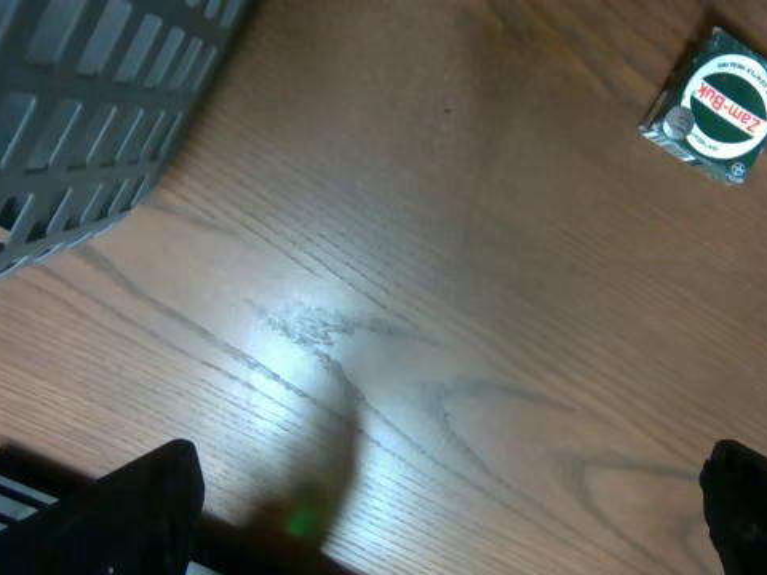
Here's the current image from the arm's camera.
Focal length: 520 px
[request] Should the TCP slide left or right to align with the green tin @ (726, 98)?
A) right
B) left
[reply] A
[request] Should the TCP slide left or right to align with the grey basket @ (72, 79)?
A) right
B) left
[reply] B
[request] What is the depth gap between the gripper fingertips and the grey basket, along the approach direction only?
A) 4.5 centimetres
B) 6.7 centimetres
C) 3.0 centimetres
D) 10.1 centimetres
[reply] D
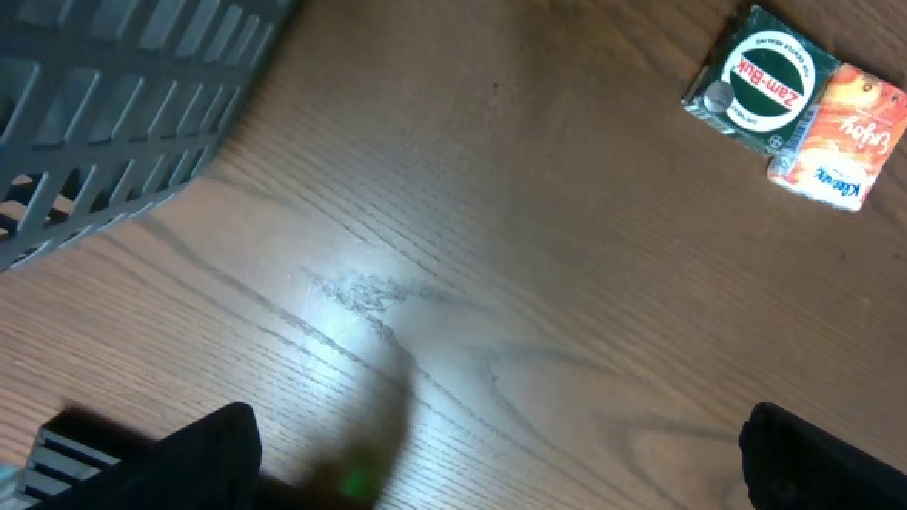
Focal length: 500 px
[request] Should the TCP slide left or right to align with the grey basket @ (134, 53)?
A) right
B) left
[reply] B
[request] What is the depth gap between the gripper fingertips and the grey basket, along the approach direction only?
A) 10.5 centimetres
B) 3.0 centimetres
C) 1.6 centimetres
D) 5.6 centimetres
[reply] A
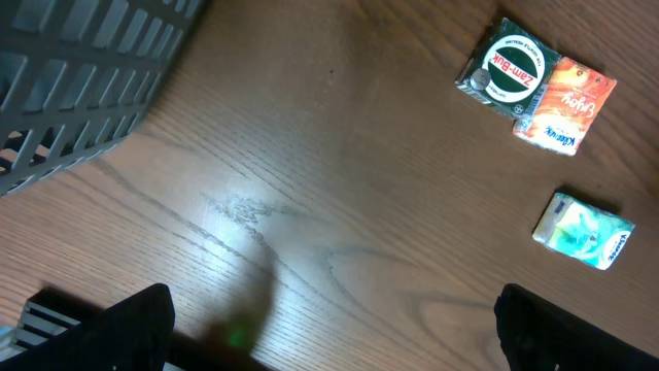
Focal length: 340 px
[request] Should the TCP slide left or right to align with the teal packet @ (580, 231)?
A) left
B) right
[reply] B
[request] What is the depth gap between the gripper fingertips and the teal packet @ (580, 231), along the approach direction only?
A) 19.6 centimetres
B) 57.1 centimetres
C) 40.0 centimetres
D) 28.0 centimetres
[reply] A
